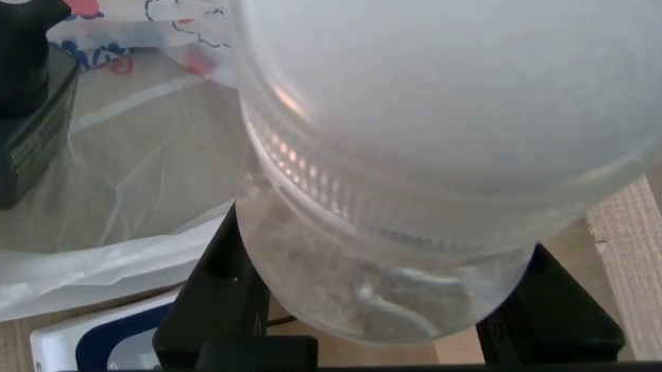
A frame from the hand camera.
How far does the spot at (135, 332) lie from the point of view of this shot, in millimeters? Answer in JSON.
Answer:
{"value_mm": 180}
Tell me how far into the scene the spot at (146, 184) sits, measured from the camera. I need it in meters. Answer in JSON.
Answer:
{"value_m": 0.251}
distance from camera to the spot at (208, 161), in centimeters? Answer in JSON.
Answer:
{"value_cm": 28.4}
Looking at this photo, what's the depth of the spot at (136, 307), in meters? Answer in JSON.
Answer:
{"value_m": 0.184}
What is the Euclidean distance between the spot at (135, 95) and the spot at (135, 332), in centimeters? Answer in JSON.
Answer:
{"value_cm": 18.1}
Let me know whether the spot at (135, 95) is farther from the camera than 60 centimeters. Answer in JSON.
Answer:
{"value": false}
